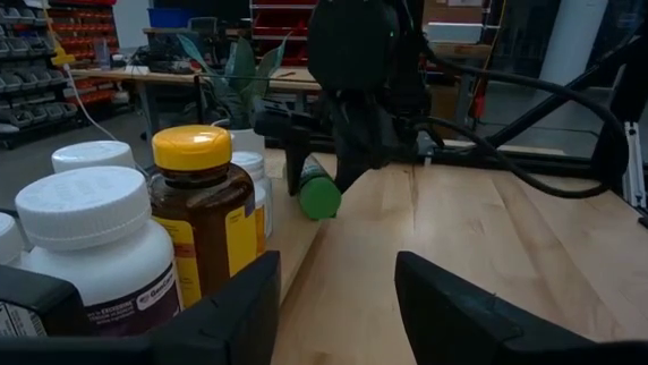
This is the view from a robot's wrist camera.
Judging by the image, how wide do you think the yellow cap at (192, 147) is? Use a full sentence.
The estimated width of the yellow cap at (192, 147) is 4.4 cm.

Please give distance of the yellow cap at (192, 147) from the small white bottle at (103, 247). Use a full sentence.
The small white bottle at (103, 247) lies at a distance from the yellow cap at (192, 147) of about 7.4 cm.

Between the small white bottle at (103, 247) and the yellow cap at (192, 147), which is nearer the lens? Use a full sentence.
Between the yellow cap at (192, 147) and the small white bottle at (103, 247), the one closer to the camera is the small white bottle.

